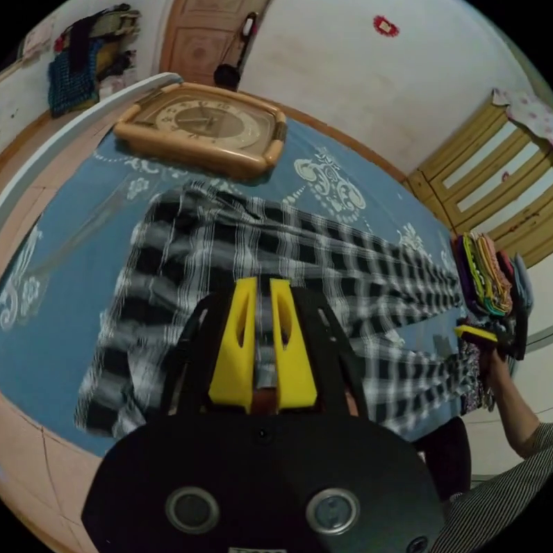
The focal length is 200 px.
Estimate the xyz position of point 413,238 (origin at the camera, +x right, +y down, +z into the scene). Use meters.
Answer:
(0.583, -0.166, 0.713)

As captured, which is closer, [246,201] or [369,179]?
[246,201]

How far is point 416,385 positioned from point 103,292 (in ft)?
2.48

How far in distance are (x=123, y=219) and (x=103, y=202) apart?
0.233ft

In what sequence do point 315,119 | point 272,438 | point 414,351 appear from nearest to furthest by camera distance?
point 272,438, point 414,351, point 315,119

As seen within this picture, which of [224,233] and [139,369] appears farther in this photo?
[224,233]

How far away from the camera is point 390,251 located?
579 millimetres

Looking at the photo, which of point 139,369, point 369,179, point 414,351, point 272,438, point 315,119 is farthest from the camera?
point 315,119

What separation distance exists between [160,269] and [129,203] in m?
0.18

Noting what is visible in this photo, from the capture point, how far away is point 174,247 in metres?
0.27

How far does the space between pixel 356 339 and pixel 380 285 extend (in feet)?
0.58

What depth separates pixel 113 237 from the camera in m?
0.27

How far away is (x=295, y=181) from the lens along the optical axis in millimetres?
517

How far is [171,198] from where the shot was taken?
27.6 cm

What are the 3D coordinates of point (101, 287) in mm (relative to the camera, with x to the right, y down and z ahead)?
(-273, 14, 230)

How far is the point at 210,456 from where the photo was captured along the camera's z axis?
0.04m

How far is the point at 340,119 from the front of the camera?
199.4 centimetres

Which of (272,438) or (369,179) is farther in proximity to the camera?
(369,179)

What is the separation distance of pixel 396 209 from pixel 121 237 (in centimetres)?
93.7

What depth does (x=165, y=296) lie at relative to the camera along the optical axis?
24.7cm

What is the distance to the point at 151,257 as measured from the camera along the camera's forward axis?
25.1 centimetres

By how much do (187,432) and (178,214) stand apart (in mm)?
306

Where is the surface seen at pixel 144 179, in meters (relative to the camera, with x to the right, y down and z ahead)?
(-0.279, -0.214, 0.332)
